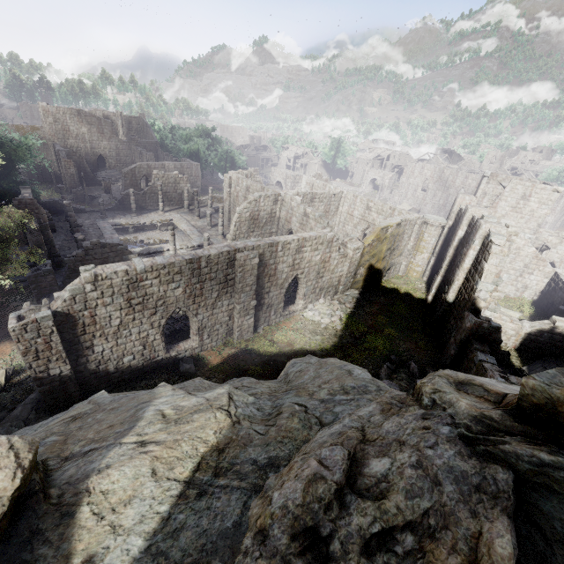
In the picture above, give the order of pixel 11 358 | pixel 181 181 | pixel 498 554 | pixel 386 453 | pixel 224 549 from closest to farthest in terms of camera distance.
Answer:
pixel 498 554 < pixel 386 453 < pixel 224 549 < pixel 11 358 < pixel 181 181

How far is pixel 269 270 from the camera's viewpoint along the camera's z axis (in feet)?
58.3

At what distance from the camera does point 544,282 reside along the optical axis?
25.6m

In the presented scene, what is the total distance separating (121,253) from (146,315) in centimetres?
979

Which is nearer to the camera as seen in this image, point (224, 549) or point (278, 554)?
point (278, 554)

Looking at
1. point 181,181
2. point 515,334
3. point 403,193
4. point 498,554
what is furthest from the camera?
point 403,193

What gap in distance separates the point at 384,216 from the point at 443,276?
9.56 meters

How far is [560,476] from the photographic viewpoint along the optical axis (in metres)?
2.04

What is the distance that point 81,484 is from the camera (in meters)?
3.35

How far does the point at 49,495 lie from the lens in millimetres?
3174

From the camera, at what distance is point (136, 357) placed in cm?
1471

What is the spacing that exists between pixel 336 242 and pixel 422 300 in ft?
35.3

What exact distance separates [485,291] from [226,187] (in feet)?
94.8

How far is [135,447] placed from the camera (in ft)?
12.5

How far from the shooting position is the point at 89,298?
11.8 m

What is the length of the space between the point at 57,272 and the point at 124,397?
23910mm

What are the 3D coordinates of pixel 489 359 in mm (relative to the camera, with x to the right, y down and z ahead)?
(10142, 3768, 13781)

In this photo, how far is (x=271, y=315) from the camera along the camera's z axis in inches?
789

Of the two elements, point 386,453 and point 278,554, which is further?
point 386,453

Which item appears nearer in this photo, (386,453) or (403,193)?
(386,453)

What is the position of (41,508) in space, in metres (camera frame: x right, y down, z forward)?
(-2.60, 2.45, 3.05)

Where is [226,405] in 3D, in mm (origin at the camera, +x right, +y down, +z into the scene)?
(-881, 1981, 4512)

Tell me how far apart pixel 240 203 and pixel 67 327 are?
25203mm
